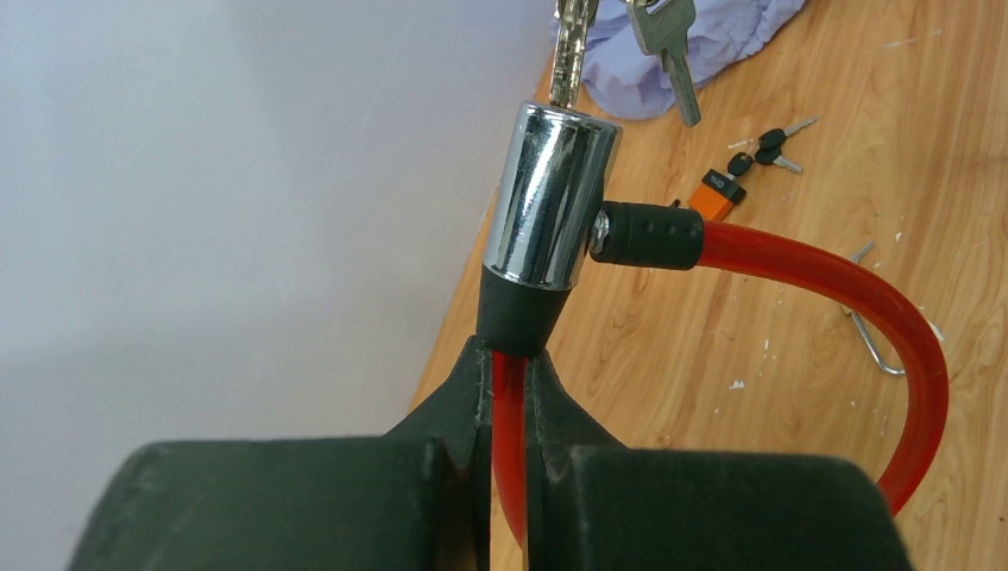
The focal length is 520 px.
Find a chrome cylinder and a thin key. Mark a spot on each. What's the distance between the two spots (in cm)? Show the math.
Chrome cylinder: at (565, 143), depth ~ 10.8 cm
Thin key: at (768, 155), depth ~ 49.1 cm
Offset in the image plane ~ 25.5 cm
Depth offset = 49.1 - 10.8 = 38.3 cm
Straight-line distance = sqrt(offset in the image plane**2 + depth offset**2) = sqrt(25.5**2 + 38.3**2) = 46.0 cm
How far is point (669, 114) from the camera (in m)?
0.618
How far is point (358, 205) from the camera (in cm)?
70.6
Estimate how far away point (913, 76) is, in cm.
42.7
